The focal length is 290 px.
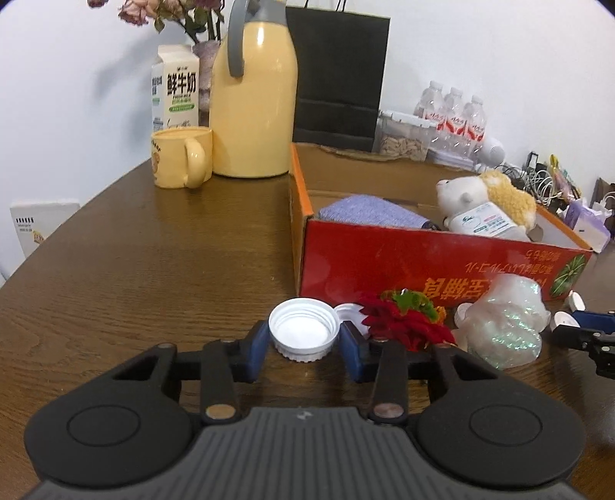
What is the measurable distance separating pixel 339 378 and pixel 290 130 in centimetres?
39.3

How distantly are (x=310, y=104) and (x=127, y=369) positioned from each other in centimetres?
53.5

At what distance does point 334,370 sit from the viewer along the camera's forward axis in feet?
0.51

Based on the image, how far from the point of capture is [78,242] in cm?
23.7

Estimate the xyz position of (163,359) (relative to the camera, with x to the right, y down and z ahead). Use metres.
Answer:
(-0.047, 0.033, 0.082)

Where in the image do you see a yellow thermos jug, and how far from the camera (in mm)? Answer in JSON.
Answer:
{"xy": [253, 112], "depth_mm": 369}

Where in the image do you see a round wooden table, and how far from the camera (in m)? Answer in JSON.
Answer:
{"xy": [134, 262], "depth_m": 0.223}

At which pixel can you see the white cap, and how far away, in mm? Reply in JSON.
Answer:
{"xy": [303, 329], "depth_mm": 154}

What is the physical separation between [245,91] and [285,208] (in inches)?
7.28

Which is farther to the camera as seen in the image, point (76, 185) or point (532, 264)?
point (76, 185)

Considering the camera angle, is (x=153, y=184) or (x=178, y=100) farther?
(x=178, y=100)

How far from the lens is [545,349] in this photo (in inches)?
6.74

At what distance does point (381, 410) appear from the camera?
0.198ft

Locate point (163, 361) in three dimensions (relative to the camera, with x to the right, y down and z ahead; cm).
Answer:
(-4.6, 3.4, 8.0)

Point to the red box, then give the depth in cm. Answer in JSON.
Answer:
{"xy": [423, 265], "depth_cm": 17.6}

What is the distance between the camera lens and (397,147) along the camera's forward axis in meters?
0.52

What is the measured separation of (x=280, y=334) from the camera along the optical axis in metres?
0.15

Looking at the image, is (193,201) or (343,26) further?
(343,26)

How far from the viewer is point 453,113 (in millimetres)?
569

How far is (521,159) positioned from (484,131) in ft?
0.59

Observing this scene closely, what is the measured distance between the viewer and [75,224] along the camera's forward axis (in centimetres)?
26.7
